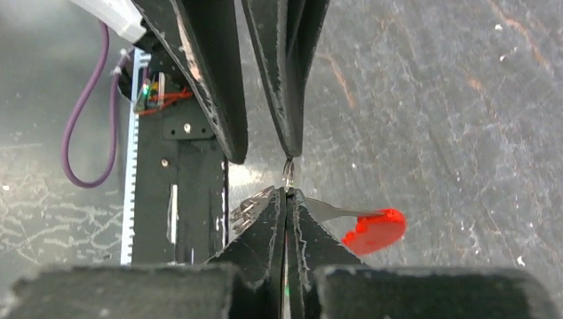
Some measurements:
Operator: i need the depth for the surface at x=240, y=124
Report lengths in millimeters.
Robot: 155 millimeters from the camera.
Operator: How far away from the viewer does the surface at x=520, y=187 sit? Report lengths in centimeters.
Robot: Its depth is about 46.9 centimeters.
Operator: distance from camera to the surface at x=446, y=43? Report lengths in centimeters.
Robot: Approximately 51.9 centimeters.
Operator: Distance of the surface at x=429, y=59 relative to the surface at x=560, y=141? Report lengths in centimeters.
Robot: About 19.7 centimeters, straight-line.
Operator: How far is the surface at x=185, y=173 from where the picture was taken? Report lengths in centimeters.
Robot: 49.1 centimeters.
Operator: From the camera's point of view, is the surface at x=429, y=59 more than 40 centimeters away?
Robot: yes
